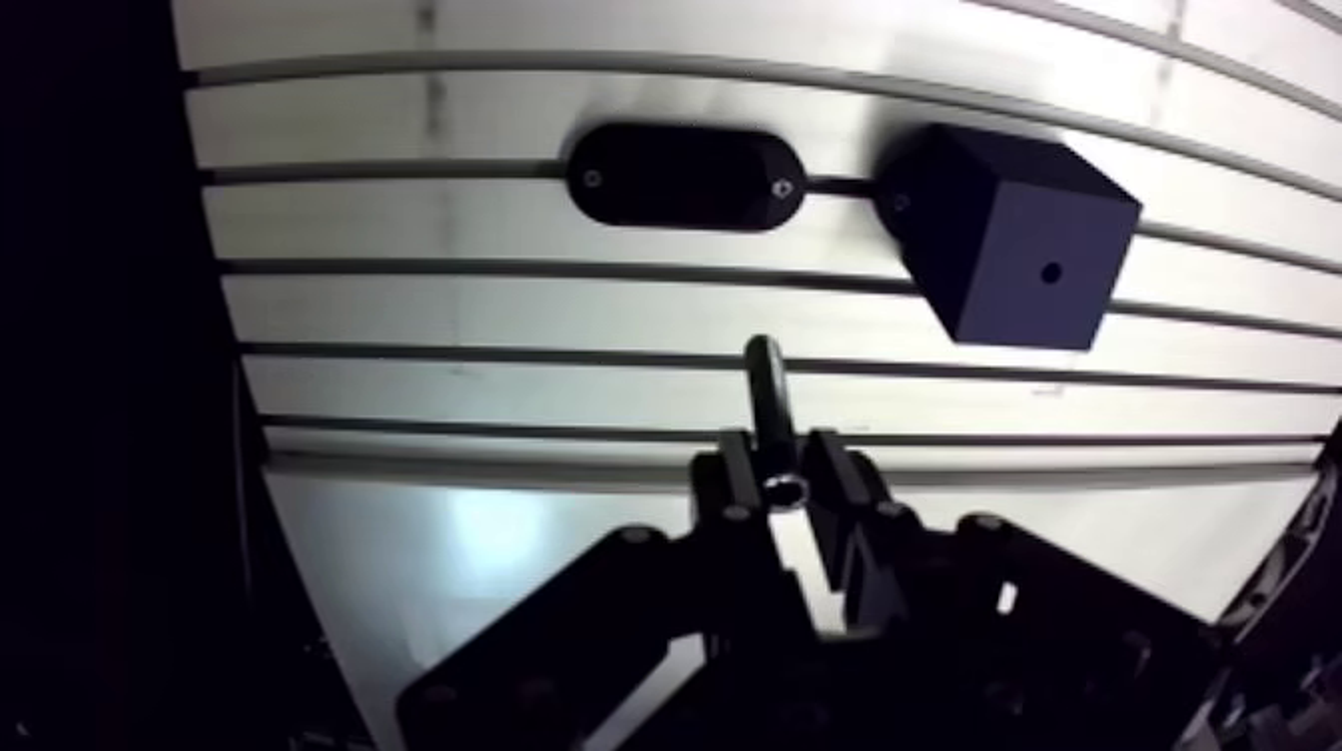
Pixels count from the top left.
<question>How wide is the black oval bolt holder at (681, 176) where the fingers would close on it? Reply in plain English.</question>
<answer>The black oval bolt holder at (681, 176) has a width of 4.5 cm.</answer>
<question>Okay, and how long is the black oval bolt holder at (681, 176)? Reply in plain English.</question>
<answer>The longest visible dimension of the black oval bolt holder at (681, 176) is 10.6 cm.</answer>
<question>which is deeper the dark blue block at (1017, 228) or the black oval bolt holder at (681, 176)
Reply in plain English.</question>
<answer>Of the dark blue block at (1017, 228) and the black oval bolt holder at (681, 176), the camera is farther from the black oval bolt holder.</answer>
